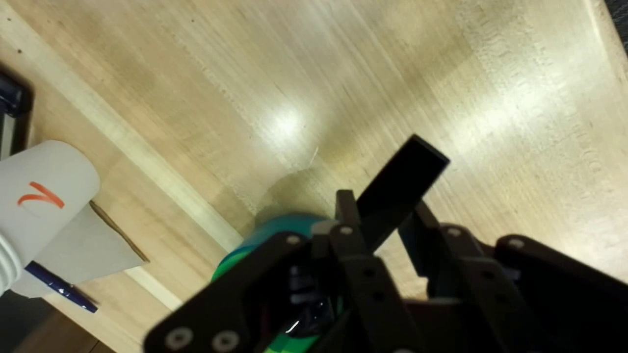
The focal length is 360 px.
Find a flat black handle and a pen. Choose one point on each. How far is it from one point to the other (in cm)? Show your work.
Flat black handle: pixel (412, 164), depth ≈ 14.1 cm
Pen: pixel (61, 286), depth ≈ 40.8 cm
Difference in the image plane ≈ 35.0 cm
Depth difference = 40.8 − 14.1 = 26.7 cm
Distance = √(difference in the image plane² + depth difference²) = √(35.0² + 26.7²) = 44.0 cm
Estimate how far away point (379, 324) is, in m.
0.075
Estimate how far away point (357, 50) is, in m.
0.194
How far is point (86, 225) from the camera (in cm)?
33.8
